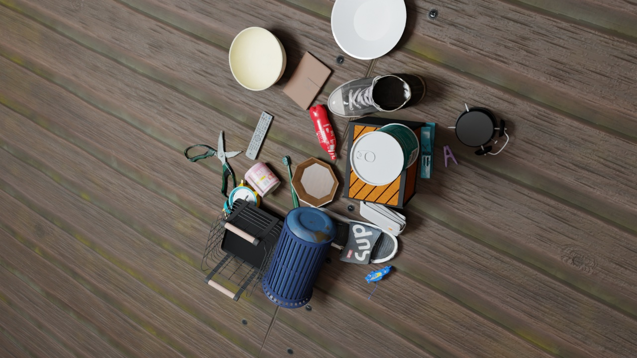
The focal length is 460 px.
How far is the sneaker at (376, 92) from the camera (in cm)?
103.6
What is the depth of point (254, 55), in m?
1.106
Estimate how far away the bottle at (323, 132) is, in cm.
113.8
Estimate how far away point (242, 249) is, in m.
1.162
